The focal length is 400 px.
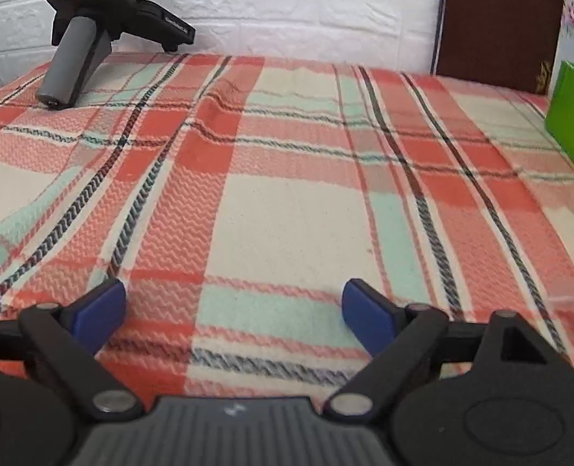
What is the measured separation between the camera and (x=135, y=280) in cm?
15.6

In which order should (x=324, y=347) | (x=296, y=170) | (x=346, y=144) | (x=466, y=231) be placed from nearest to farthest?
(x=324, y=347) < (x=466, y=231) < (x=296, y=170) < (x=346, y=144)

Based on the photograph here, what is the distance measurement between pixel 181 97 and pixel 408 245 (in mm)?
215

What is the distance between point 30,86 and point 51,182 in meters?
0.192

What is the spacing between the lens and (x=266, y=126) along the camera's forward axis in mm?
269

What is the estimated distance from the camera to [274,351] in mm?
138

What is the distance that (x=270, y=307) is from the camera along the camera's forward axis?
6.03 inches

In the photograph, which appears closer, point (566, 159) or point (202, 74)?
point (566, 159)

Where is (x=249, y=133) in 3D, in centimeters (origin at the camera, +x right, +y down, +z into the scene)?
(-2.4, -6.7, 26.1)

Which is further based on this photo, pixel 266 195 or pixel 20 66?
pixel 20 66

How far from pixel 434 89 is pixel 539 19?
0.196m

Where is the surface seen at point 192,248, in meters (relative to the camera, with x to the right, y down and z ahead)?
(-0.041, 0.007, 0.173)

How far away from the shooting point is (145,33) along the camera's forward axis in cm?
36.1

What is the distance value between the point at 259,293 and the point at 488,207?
0.494 ft

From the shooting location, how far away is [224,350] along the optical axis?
0.136 m

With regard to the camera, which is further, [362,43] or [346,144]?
[362,43]

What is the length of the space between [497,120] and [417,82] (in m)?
0.104

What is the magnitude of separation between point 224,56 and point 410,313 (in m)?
0.379

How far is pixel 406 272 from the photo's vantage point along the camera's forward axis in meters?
0.175

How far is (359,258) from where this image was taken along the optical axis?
0.179m

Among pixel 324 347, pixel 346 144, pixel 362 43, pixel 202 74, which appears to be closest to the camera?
pixel 324 347

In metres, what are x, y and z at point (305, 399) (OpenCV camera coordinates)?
(0.004, 0.029, 0.065)

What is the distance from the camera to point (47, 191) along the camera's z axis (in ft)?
0.658
